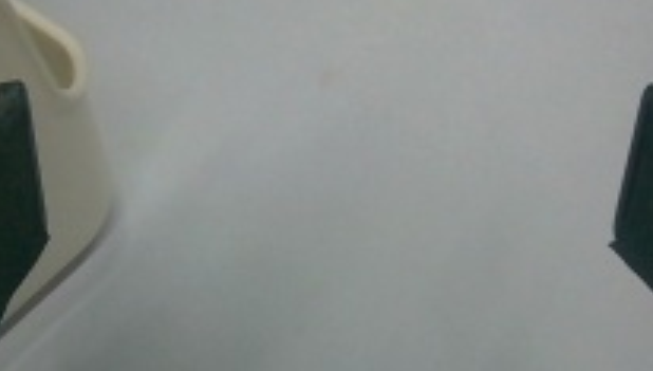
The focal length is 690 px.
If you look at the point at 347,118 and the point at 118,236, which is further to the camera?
the point at 347,118

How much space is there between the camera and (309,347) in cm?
16.4

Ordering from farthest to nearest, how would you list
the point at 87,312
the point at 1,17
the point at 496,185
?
the point at 496,185, the point at 87,312, the point at 1,17

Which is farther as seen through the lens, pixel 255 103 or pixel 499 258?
pixel 255 103

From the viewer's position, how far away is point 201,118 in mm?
208

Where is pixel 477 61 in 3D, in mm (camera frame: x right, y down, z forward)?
(47, -39, 219)

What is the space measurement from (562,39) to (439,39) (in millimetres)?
39

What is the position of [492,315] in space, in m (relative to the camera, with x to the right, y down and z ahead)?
(0.039, 0.031, 0.168)

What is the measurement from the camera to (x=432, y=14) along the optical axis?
0.234 metres

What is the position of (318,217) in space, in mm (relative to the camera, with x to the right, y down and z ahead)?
(-2, 8, 186)

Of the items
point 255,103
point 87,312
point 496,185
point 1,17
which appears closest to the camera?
point 1,17

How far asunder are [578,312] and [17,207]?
0.131 meters

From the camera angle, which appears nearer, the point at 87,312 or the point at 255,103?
the point at 87,312

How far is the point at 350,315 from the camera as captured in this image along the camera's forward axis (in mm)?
168

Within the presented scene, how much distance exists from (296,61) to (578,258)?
0.340 feet

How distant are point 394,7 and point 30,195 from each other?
6.73 inches

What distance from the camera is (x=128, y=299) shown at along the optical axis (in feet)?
0.564

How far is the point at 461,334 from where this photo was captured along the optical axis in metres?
0.165

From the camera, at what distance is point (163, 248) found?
0.593 feet

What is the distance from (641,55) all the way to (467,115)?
0.062m

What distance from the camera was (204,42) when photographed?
0.754 feet

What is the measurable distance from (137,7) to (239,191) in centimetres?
9.4

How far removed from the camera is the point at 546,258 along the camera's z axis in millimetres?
177
